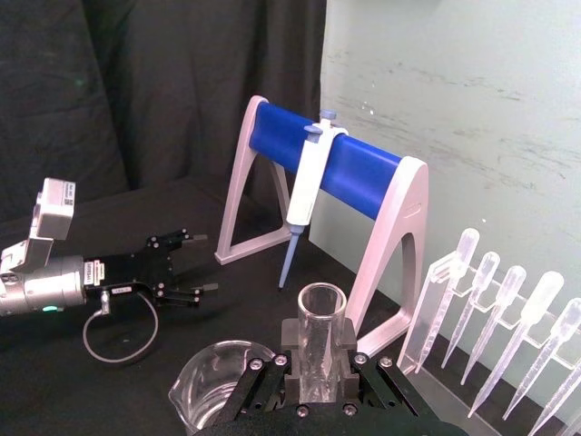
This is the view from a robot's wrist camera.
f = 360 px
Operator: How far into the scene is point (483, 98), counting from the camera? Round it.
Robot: The camera sees point (483, 98) at a depth of 64 cm.
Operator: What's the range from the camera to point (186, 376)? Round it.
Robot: From the viewpoint of this photo, point (186, 376) is 31 cm away.
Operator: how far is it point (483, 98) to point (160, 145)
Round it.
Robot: distance from point (483, 98) to point (160, 145) is roughly 68 cm
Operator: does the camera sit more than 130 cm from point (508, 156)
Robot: no
